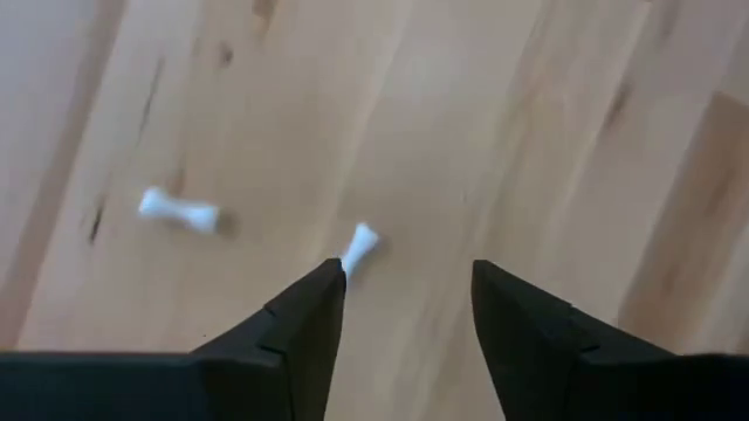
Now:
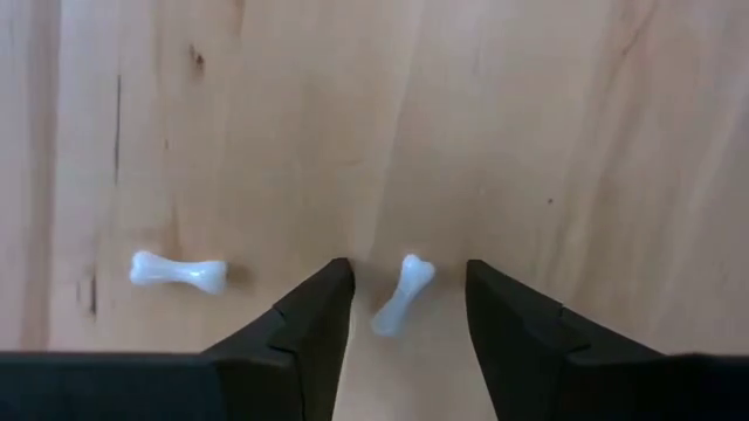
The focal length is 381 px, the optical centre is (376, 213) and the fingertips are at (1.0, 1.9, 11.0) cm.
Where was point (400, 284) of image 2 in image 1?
[353, 246]
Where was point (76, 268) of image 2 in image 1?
[88, 197]
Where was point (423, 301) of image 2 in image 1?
[368, 262]
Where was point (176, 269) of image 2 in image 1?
[177, 210]
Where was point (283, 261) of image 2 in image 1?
[263, 215]
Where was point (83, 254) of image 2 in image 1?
[98, 185]
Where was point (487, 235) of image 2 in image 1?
[417, 217]
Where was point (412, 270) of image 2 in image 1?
[362, 236]
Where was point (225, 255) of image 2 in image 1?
[217, 203]
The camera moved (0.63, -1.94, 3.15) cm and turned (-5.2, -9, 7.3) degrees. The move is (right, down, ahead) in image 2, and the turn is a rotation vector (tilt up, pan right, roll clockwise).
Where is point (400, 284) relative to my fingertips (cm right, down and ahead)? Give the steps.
Same point in image 1: (353, 246)
Lens distortion: small
Without the rotation = (353, 246) rotated by (5.2, 9, -7.3) degrees = (415, 210)
Shift in y = 210 - 284 = -74 px
Pixels from centre = 210 - 213 = -3 px
Depth = (focal length * move down - pixels from centre * move ahead) / shift = (381 * (-1.94) - (-3) * 3.15) / (-74) = (-739.14 - (-9.45)) / (-74) = -729.69 / (-74) = 9.9 cm
Right of the camera = (x - centre x) * depth / focal length = (400 - 376) * 9.9 / 381 = 0.6 cm
Down from the camera = (y - centre y) * depth / focal length = (284 - 213) * 9.9 / 381 = 1.8 cm
From the fingertips = (right, down, depth) - fingertips = (0.6, 1.8, 9.9) - (1.0, 1.9, 11.0) = (-0.4, -0.1, -1.1) cm
Between the fingers? yes
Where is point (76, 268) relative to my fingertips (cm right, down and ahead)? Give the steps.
Same point in image 1: (88, 197)
Lens distortion: small
Without the rotation = (88, 197) rotated by (5.2, 9, -7.3) degrees = (170, 195)
Shift in x = 170 - 76 = 94 px
Pixels from centre = 170 - 376 = -206 px
Depth = (focal length * move right - pixels from centre * move ahead) / shift = (381 * 0.63 - (-206) * 3.15) / 94 = (240.03 - (-648.9)) / 94 = 888.93 / 94 = 9.5 cm
Right of the camera: about -7.6 cm
Down from the camera: about 1.4 cm
From the fingertips = (right, down, depth) - fingertips = (-7.6, 1.4, 9.5) - (1.0, 1.9, 11.0) = (-8.6, -0.5, -1.5) cm
Between the fingers? no
